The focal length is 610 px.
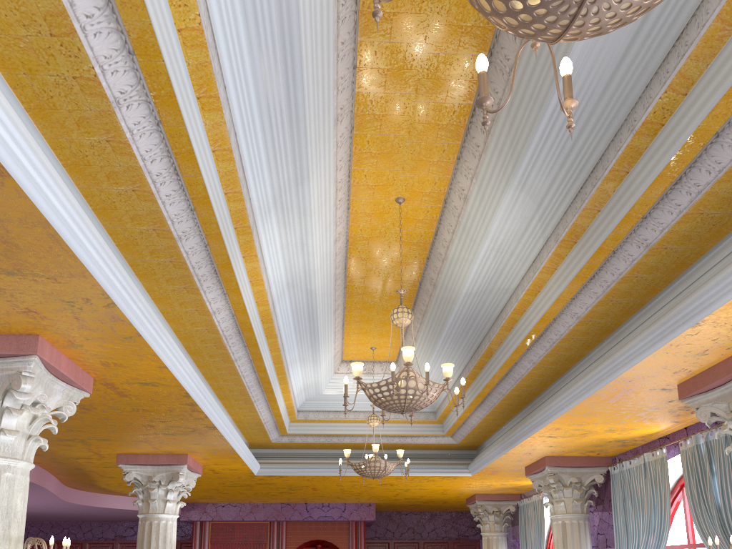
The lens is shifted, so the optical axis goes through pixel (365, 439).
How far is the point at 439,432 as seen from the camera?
1096 centimetres

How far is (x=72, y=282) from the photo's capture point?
12.2 feet

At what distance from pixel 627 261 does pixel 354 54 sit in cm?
247

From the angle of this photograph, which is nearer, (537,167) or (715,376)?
(537,167)

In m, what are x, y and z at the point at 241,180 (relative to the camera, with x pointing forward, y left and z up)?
(4.18, 0.85, 1.77)

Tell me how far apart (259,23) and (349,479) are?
8979 millimetres

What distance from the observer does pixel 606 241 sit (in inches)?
179

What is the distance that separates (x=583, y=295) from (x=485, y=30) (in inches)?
88.7

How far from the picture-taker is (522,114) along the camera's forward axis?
13.7 feet

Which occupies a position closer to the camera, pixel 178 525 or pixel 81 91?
pixel 81 91

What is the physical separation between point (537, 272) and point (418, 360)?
12.4ft

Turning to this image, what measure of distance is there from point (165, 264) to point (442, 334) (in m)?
4.03

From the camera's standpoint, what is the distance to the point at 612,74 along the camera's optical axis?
365 centimetres

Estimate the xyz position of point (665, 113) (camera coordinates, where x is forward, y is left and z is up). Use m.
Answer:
(3.52, -1.72, 1.88)

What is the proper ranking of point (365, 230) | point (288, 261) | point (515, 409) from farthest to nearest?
1. point (515, 409)
2. point (365, 230)
3. point (288, 261)

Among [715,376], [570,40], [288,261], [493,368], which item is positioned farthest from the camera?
[493,368]

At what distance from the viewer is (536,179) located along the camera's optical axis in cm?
467

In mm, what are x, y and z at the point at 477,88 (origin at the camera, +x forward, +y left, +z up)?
(4431, -810, 2534)

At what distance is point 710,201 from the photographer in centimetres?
387

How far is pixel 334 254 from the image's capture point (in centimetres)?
634

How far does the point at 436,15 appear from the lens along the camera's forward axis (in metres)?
3.85

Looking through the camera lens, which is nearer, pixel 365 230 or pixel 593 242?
pixel 593 242

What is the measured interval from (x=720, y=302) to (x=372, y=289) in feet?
14.2
